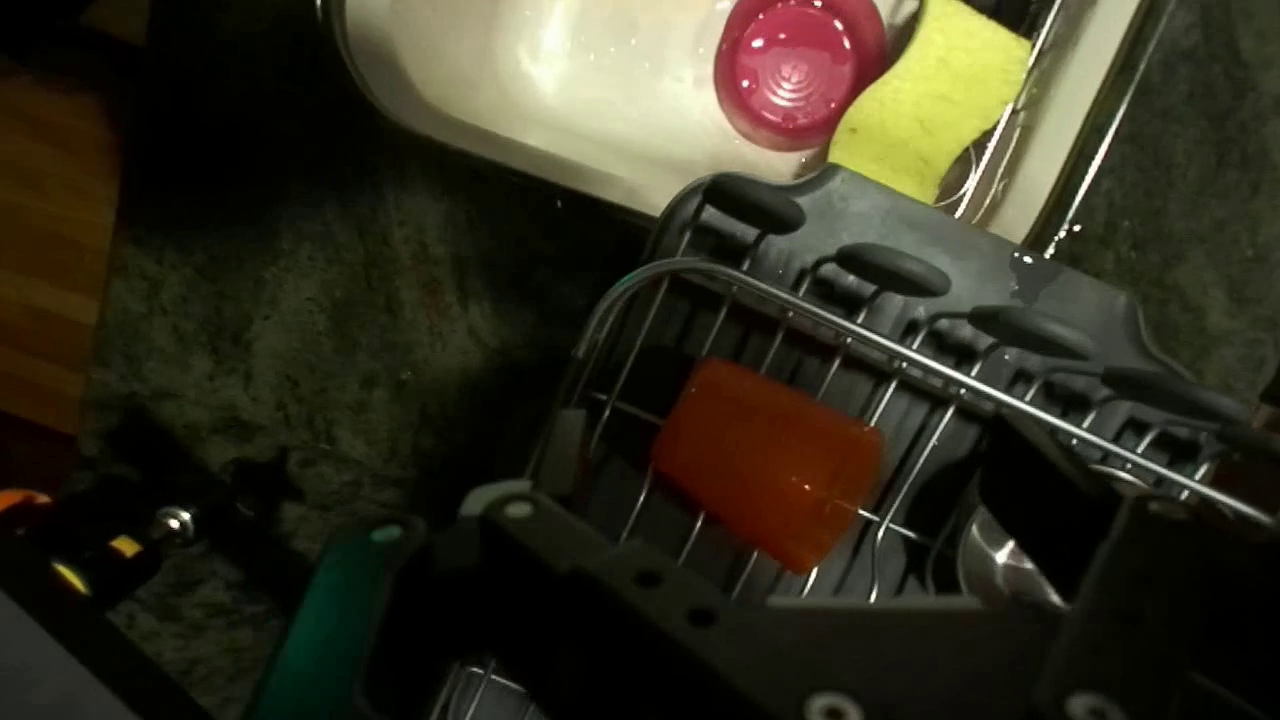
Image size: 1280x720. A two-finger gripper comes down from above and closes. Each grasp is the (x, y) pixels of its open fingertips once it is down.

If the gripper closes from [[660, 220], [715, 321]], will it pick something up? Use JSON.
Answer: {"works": true}

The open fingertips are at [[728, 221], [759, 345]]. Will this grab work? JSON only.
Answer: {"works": true}

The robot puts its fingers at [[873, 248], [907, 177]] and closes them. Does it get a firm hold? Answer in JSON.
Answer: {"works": false, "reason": "finger_hits_object"}

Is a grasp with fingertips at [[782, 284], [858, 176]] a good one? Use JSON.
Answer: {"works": false, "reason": "misses"}

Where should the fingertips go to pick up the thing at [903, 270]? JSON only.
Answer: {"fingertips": [[862, 309], [903, 233]]}

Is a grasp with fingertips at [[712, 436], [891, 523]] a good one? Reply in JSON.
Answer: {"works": false, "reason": "slips"}

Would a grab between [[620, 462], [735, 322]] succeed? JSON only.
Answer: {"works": false, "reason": "slips"}

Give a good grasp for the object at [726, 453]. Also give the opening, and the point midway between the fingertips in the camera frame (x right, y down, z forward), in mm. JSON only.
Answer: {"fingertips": [[726, 549], [812, 375]], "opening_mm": 89, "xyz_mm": [56, 46, 331]}

